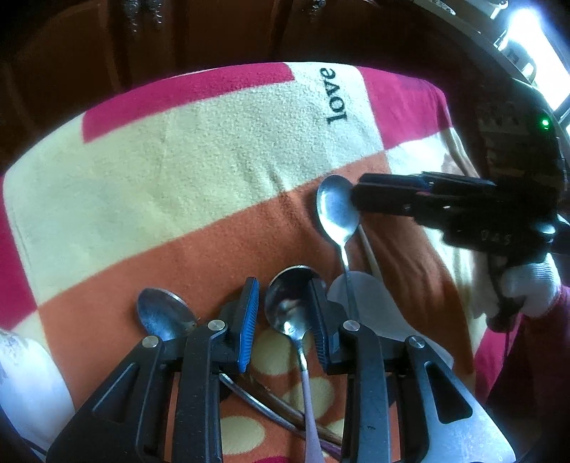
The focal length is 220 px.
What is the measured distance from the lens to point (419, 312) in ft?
0.485

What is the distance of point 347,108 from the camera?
0.170 m

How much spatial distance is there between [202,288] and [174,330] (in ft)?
0.103

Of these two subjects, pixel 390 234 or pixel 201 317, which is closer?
pixel 201 317

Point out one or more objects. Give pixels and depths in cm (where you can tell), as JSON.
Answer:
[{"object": "lilac handle", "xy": [308, 409], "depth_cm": 10.2}, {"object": "thin white stick", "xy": [367, 249], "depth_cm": 15.6}, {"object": "clear plastic utensil", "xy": [359, 302]}]

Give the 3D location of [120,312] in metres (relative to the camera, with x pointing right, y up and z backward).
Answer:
(-0.101, -0.049, -0.103)

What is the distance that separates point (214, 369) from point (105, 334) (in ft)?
0.318

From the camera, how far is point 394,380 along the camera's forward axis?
0.203 feet

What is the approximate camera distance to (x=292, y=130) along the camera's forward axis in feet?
0.506

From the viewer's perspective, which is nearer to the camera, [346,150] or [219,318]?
[219,318]

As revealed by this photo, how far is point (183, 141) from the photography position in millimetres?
123

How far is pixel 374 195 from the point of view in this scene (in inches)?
5.13

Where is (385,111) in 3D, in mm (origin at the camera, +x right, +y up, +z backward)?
(113, 131, -191)

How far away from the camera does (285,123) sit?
0.151 m

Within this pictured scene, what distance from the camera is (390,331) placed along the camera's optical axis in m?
0.123

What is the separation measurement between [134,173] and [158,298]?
7.8cm

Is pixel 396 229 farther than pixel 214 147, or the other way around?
pixel 396 229

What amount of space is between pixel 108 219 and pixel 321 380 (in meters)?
0.171
